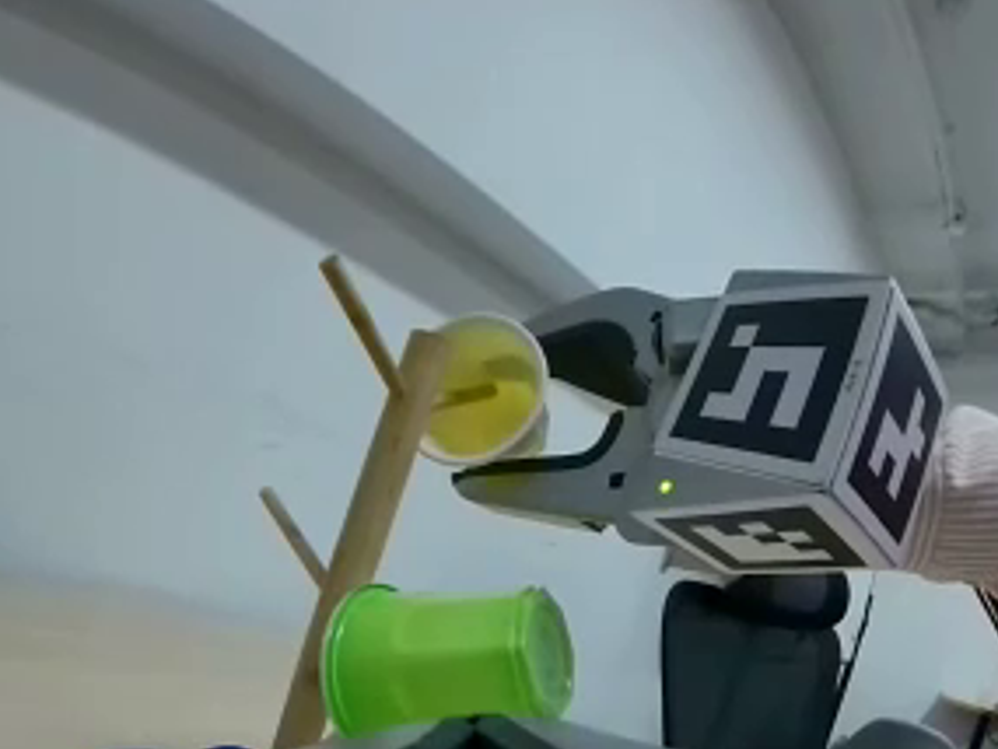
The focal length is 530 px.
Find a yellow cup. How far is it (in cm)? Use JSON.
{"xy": [491, 411], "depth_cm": 25.7}
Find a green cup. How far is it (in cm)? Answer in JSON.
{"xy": [404, 659], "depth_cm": 17.4}
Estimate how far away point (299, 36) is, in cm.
56.5
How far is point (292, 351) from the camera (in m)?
0.780
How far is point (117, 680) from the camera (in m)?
0.419
